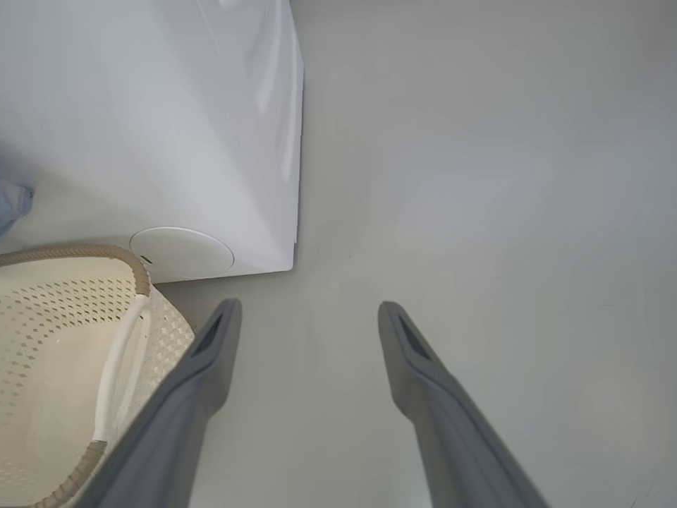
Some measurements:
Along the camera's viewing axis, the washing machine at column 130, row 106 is 8.1 inches out.
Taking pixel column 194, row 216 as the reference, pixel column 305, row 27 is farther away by 15.8 inches.
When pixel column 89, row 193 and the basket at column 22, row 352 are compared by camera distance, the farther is the basket at column 22, row 352.
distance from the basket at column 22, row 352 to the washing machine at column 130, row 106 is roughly 15.6 inches
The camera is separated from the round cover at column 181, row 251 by 14.1 inches.
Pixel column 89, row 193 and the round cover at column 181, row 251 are 4.3 inches apart.
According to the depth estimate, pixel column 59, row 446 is 13.9 inches from the camera.
